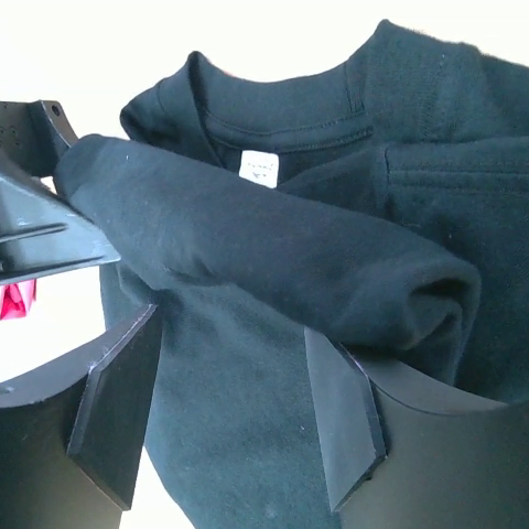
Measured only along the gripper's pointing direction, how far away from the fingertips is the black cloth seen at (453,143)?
About 3 cm.

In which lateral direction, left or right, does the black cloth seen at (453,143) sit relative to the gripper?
Right.

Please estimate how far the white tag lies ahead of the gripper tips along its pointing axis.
About 9 cm.

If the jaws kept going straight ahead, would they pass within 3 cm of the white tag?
Yes.

